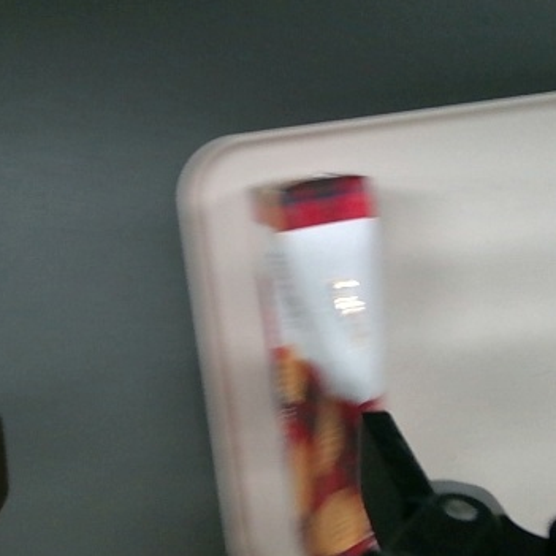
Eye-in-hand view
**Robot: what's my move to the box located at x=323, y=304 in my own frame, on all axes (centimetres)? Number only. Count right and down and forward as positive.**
(+5.3, -0.6, +8.4)

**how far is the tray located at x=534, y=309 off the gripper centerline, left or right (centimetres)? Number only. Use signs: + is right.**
+19.2

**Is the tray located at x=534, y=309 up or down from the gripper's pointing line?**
down

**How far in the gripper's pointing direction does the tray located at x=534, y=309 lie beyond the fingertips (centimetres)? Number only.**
18.5

